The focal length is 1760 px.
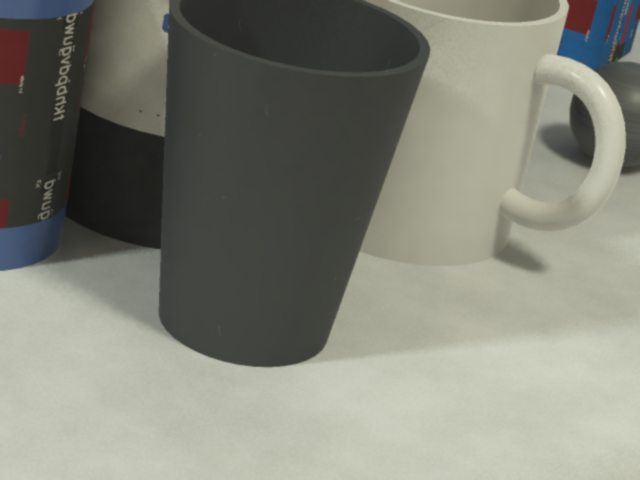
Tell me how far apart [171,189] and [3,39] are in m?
0.065

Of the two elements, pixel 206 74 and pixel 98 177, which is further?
pixel 98 177

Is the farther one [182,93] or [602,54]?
[602,54]

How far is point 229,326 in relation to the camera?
515mm

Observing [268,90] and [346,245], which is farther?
[346,245]

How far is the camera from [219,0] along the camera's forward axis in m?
0.525

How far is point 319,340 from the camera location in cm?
53.1

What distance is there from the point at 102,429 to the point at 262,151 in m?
0.087

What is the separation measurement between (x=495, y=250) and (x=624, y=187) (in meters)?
0.104

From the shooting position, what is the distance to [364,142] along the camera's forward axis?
489 millimetres

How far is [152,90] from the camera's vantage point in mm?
555

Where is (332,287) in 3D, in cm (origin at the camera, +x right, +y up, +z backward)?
(0.4, -1.4, -51.9)

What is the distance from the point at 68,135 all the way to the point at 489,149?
0.143m

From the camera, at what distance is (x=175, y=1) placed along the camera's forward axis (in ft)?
1.643

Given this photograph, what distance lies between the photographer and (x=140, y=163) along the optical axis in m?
0.566

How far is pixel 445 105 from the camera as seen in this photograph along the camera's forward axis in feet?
1.900

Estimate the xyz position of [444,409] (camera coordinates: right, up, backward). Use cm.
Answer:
(3.7, -5.0, -52.1)

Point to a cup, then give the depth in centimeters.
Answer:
(275,166), 48.5 centimeters
